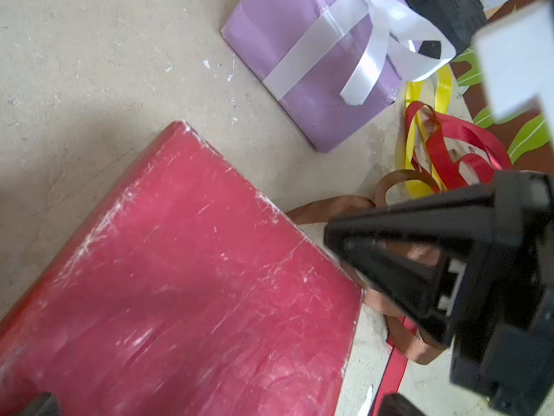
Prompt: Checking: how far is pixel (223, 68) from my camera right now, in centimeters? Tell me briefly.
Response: From where the picture was taken, pixel (223, 68) is about 27.8cm away.

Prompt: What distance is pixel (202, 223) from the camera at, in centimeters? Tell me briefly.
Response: The camera is separated from pixel (202, 223) by 13.4cm.

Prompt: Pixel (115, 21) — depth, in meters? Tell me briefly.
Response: From where the picture was taken, pixel (115, 21) is about 0.225m away.

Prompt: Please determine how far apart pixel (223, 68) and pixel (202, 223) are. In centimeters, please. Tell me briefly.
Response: Pixel (223, 68) and pixel (202, 223) are 18.5cm apart.

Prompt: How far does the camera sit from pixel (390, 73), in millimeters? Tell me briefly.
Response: From the viewpoint of this photo, pixel (390, 73) is 271mm away.

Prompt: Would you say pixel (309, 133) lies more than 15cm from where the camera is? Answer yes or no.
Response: Yes.

